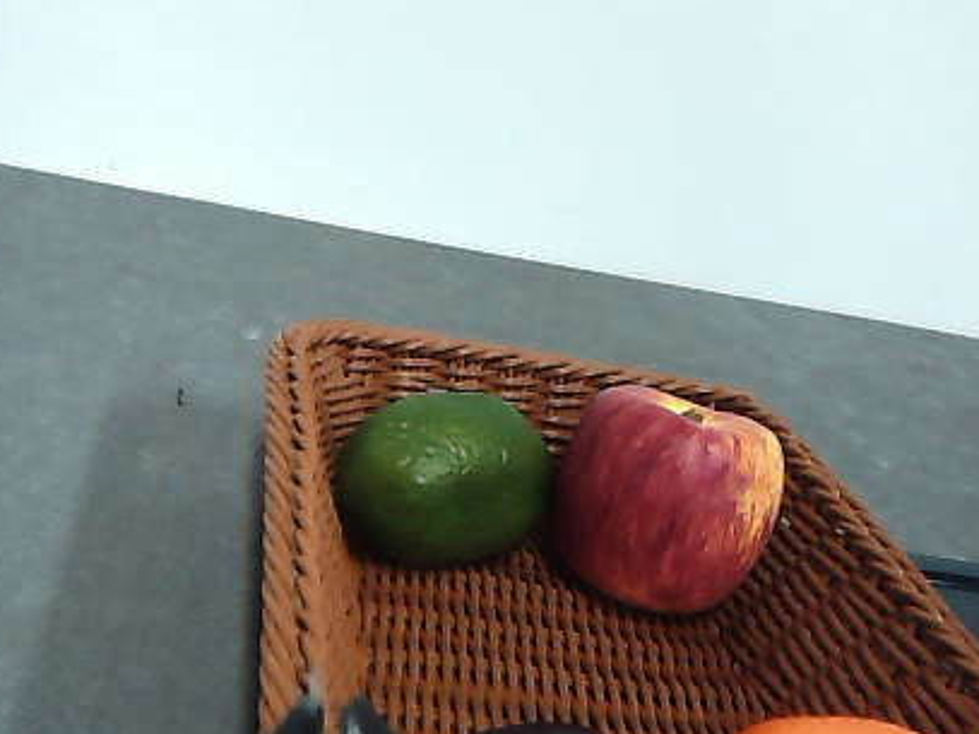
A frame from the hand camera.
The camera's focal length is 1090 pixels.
Q1. Could you work out how the basket at <835, 629> must move to reach the green fruit at <446, 468>, in terms of the camera's left/right, up/down and forward/back?
A1. Left 4.6 in, then up 1.9 in, then forward 0.3 in

Q2. Is a finger opening of 7 in too small for the apple at <672, 484>?
A2. No

Q3. If the robot picked up the basket at <835, 629>, which way would it have to carry it in the image to reach the apple at <672, 484>, down or up?
A3. Up

Q4. which way would the apple at <672, 484> have to go, left or right, to be in the middle of the frame horizontally?
A4. Left

